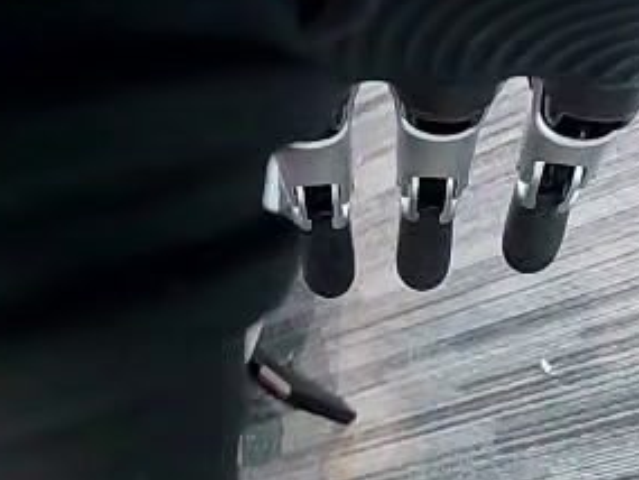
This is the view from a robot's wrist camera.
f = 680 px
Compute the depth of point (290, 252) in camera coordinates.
6.2 centimeters
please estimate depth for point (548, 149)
12.1 centimeters
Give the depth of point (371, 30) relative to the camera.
6.4 centimeters
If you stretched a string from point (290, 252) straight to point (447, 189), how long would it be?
8.6 centimeters
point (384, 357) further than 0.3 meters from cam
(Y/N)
Y
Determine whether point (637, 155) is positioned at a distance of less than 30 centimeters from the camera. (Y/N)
N
